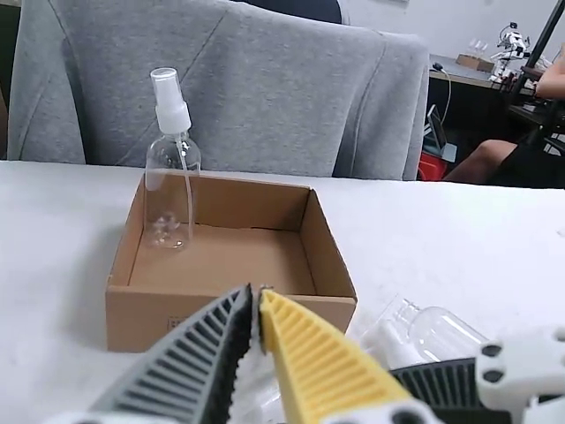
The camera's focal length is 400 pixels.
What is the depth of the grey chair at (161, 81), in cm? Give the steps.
True span: about 46.5 cm
Opposite edges: (12, 74), (426, 96)
Span in the image = sqrt((426 - 12)^2 + (96 - 74)^2) = 415 px
Depth = focal length * true span / span in the image = 400 * 46.5 / 415 = 44.8 cm
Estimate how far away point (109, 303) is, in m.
0.224
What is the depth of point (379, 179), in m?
0.551
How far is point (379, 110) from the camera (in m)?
0.517
